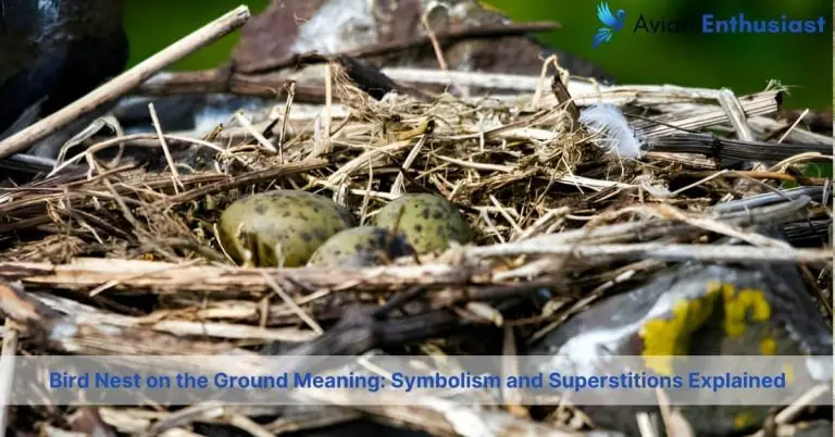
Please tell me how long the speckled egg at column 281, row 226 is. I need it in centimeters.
Around 5.5 cm
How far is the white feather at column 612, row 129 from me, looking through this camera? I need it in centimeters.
Around 55.9 cm
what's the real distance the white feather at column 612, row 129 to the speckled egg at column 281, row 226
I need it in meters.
Around 0.164 m
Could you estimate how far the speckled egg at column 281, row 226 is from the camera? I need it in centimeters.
Around 49.2 cm
